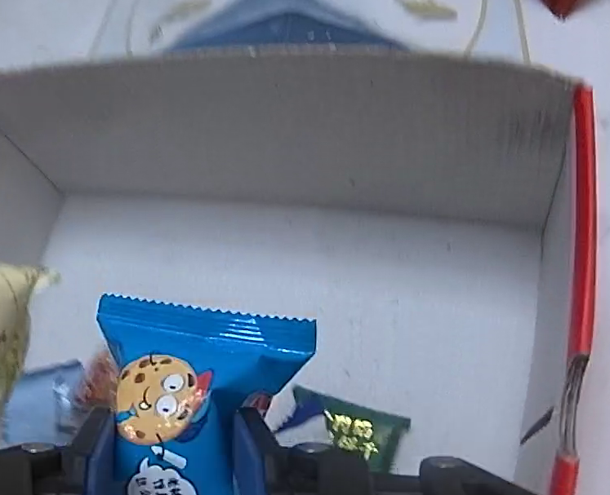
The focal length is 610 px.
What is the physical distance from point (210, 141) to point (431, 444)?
168 millimetres

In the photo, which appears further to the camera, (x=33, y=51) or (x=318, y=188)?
(x=33, y=51)

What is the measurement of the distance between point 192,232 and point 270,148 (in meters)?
0.074

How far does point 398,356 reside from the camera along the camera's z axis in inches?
10.65

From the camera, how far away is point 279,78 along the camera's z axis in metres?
0.228

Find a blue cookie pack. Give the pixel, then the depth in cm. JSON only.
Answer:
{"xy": [188, 418], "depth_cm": 13.5}

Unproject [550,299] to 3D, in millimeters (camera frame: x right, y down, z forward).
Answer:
(101, 20, 233)

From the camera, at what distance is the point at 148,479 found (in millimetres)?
128

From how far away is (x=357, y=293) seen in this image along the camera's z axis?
0.287 metres

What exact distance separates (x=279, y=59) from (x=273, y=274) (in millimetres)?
116

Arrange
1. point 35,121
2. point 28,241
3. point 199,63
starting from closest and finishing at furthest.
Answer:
point 199,63 < point 35,121 < point 28,241

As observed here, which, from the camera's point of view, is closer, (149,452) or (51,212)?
(149,452)

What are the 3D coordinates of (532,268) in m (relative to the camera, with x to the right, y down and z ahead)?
(0.109, 0.009, 0.274)

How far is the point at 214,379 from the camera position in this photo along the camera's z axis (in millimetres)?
142

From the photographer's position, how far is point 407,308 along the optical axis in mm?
279

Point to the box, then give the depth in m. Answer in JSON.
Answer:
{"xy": [269, 131], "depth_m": 0.260}

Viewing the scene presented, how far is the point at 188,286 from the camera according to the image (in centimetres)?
30.6

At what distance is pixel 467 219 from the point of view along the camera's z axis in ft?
0.940

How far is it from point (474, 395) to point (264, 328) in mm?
141
